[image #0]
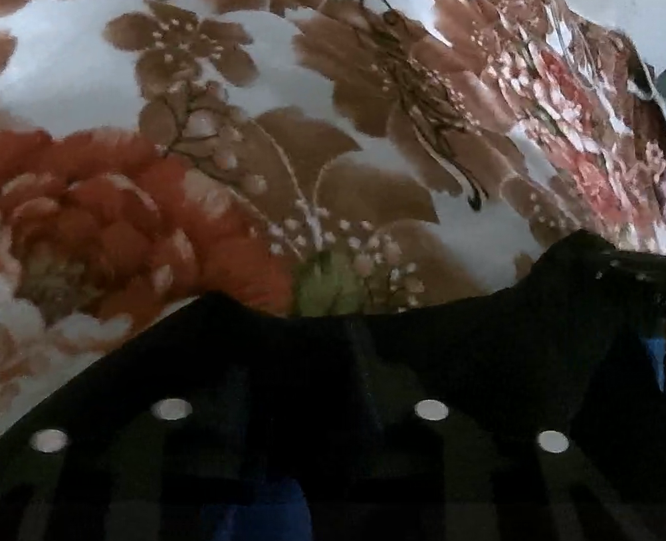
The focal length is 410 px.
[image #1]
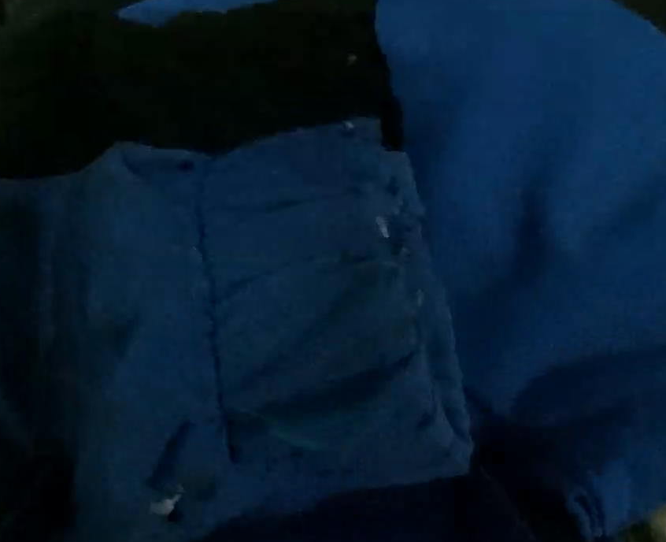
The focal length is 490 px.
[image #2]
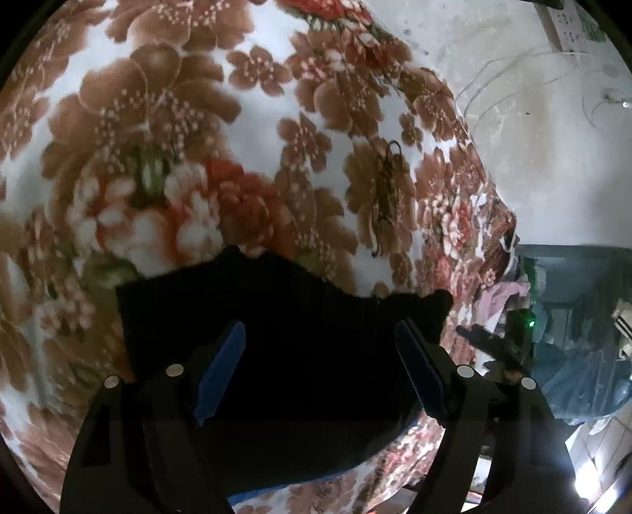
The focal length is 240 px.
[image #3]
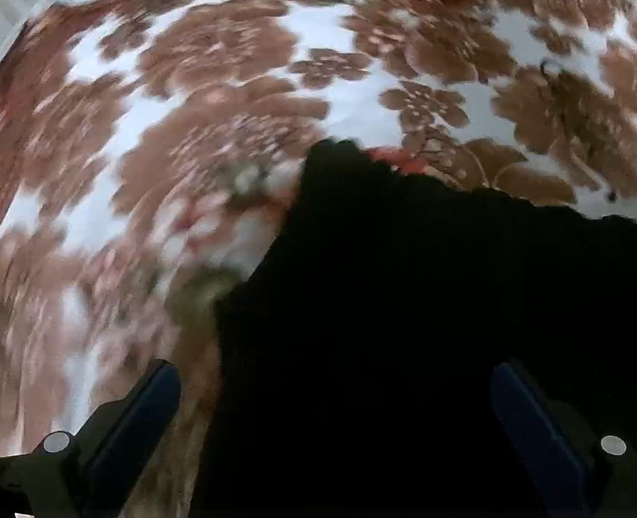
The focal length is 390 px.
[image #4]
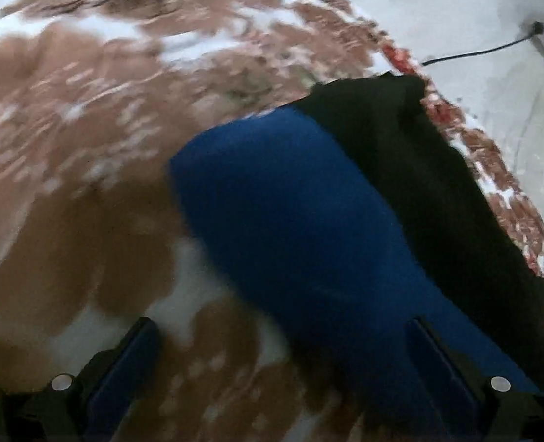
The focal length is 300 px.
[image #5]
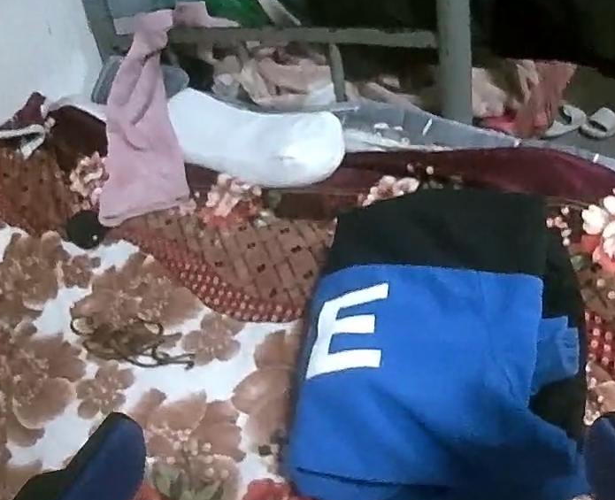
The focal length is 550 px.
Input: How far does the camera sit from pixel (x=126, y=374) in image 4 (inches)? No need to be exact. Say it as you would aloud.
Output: three inches
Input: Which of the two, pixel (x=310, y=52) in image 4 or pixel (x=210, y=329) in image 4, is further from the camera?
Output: pixel (x=310, y=52) in image 4
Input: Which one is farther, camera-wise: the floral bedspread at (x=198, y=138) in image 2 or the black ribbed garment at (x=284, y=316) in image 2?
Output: the black ribbed garment
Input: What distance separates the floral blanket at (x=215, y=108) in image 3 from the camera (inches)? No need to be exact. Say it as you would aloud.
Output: fourteen inches
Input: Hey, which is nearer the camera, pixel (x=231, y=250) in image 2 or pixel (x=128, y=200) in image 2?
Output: pixel (x=128, y=200) in image 2
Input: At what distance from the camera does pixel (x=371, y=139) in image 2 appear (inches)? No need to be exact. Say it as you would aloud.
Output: fourteen inches
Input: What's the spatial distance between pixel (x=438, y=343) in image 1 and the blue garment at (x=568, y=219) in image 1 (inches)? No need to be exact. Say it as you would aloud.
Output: two inches
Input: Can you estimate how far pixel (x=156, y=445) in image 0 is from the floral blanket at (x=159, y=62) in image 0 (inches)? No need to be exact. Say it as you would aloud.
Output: seven inches
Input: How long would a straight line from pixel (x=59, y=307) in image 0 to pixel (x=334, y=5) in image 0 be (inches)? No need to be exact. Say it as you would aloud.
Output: twelve inches
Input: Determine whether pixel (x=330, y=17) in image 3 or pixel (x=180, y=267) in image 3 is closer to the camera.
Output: pixel (x=180, y=267) in image 3
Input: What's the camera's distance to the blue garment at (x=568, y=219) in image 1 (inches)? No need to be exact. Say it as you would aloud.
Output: four inches
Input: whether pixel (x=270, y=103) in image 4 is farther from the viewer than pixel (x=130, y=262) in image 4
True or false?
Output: true
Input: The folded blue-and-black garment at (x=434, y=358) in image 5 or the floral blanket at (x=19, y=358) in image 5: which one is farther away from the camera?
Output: the floral blanket
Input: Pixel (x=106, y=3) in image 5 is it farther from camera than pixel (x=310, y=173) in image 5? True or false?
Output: true
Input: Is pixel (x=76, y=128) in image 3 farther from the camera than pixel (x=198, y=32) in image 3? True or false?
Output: false
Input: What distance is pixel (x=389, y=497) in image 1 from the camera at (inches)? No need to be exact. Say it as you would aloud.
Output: four inches
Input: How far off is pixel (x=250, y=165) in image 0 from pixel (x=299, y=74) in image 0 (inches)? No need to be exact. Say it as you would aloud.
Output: three inches
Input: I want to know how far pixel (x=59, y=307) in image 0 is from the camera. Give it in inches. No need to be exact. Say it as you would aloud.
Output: four inches
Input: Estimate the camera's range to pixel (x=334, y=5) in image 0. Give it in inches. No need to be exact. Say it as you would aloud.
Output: eleven inches
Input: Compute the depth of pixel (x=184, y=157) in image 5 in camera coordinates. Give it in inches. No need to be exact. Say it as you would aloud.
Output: thirty-seven inches
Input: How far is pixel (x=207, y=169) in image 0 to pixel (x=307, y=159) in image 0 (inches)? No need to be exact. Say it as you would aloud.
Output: two inches
